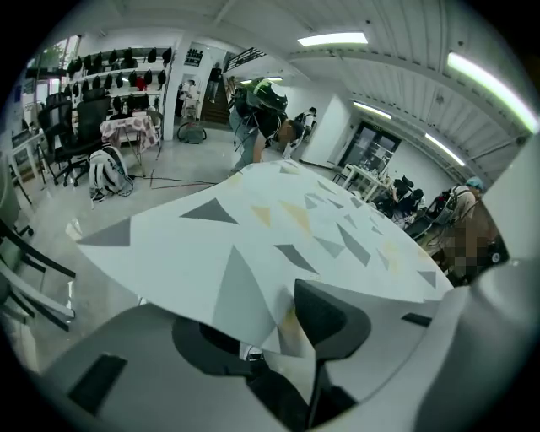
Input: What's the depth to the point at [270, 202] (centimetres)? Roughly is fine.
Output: 22 centimetres
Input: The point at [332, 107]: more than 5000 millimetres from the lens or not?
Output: no
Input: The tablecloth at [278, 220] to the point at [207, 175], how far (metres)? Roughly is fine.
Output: 1.78 metres
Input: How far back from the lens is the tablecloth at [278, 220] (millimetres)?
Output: 189 millimetres
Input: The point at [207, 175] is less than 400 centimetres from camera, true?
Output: yes
